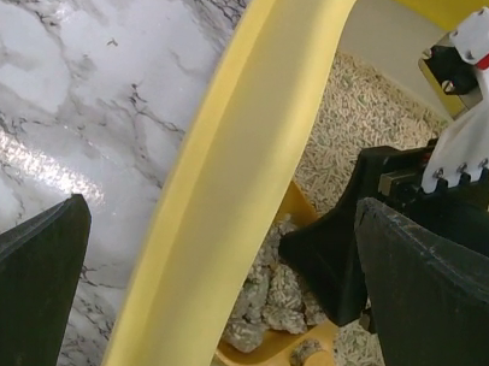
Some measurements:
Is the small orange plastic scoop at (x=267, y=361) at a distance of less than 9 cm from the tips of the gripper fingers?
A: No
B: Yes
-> A: No
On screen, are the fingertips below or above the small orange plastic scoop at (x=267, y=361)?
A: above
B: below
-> A: above
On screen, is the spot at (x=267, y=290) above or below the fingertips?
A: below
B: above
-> A: below
